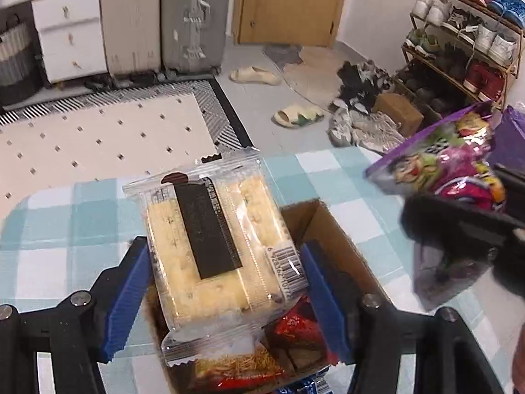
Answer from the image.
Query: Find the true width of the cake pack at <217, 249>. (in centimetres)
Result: Approx. 5.9 centimetres.
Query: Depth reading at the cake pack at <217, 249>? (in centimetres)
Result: Approx. 11.0 centimetres.
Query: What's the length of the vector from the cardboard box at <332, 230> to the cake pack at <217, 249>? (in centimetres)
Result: Approx. 20.4 centimetres.
